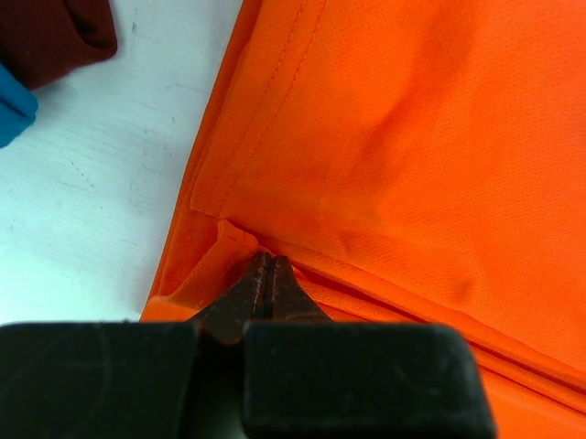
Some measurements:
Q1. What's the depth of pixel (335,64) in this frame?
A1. about 12.2 centimetres

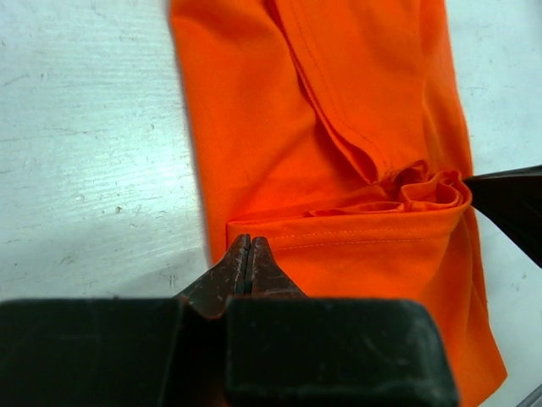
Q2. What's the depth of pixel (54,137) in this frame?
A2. about 15.1 centimetres

